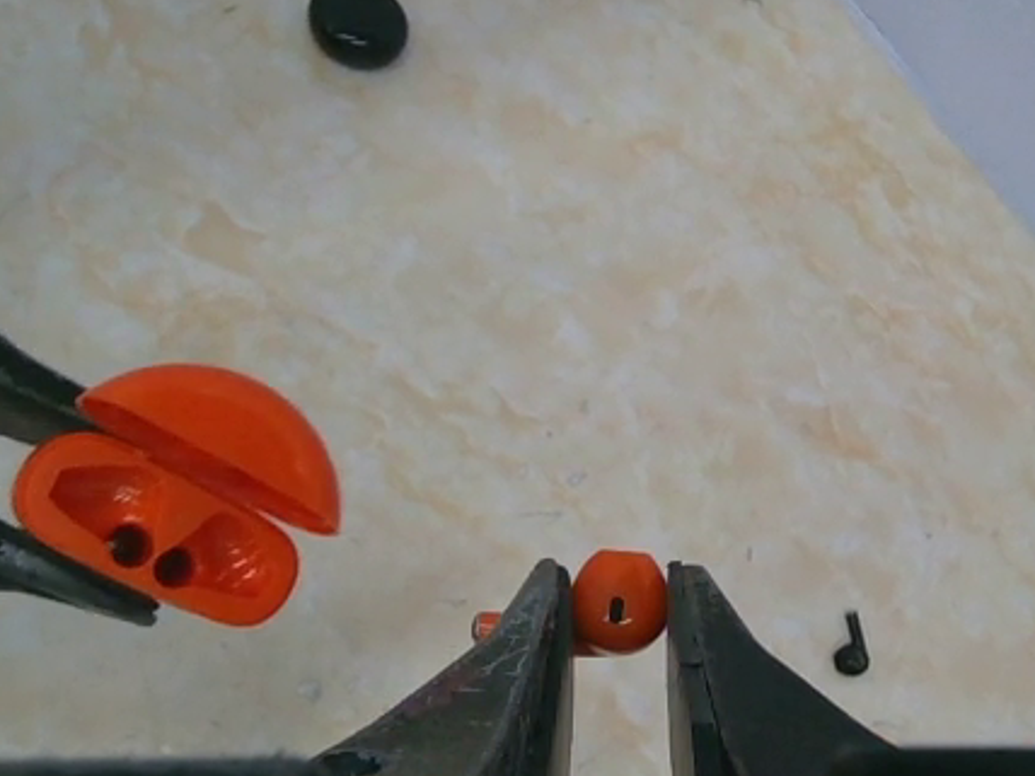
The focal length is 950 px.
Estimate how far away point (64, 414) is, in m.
0.163
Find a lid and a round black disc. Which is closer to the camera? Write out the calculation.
Lid: pixel (211, 421), depth ≈ 15.7 cm
Round black disc: pixel (356, 20), depth ≈ 46.9 cm
Depths: 15.7 < 46.9
Closer: lid
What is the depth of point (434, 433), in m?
0.417
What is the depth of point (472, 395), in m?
0.432
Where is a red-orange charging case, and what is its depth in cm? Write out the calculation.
Location: (158, 504)
Edge pixels: (135, 586), (240, 376)
Span in the image = √((240 − 135)² + (586 − 376)²) = 235 px
Actual span ≈ 4.0 cm
Depth = focal length × actual span ÷ span in the image = 950 × 4.0 ÷ 235 = 16.2 cm
